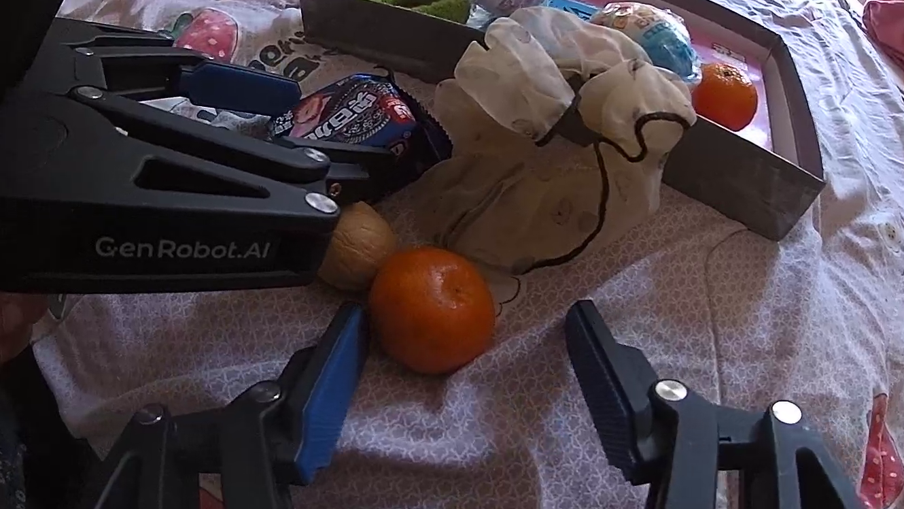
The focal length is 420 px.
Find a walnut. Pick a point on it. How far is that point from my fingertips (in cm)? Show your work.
Where the fingertips would meet: pixel (473, 317), depth ≈ 12.9 cm
Walnut: pixel (362, 246), depth ≈ 12.4 cm
Ahead = object depth - fingertip depth = 12.4 - 12.9 = -0.5 cm
Right of the fingertips ≈ -3.4 cm
Down from the fingertips ≈ -2.3 cm
Distance = √(ahead² + right² + down²) = √((-0.5)² + (-3.4)² + (-2.3)²) = 4.1 cm
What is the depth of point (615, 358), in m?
0.09
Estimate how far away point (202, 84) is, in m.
0.13
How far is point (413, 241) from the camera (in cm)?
14.6
